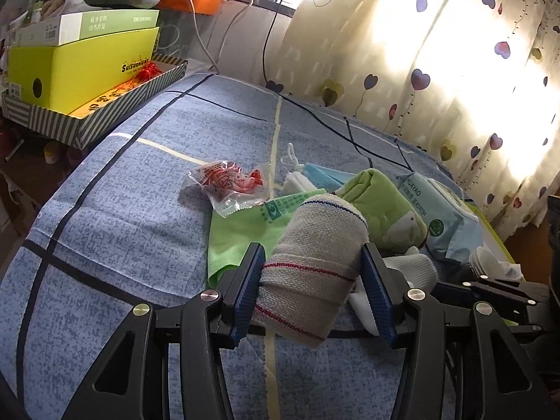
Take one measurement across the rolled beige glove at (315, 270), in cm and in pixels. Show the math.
Physical span: about 4.1 cm
Endpoints: (273, 249), (351, 288)
Span in pixels = sqrt((351 - 273)^2 + (288 - 249)^2) = 87 px
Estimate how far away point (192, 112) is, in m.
0.288
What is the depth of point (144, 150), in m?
0.196
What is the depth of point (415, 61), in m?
0.589
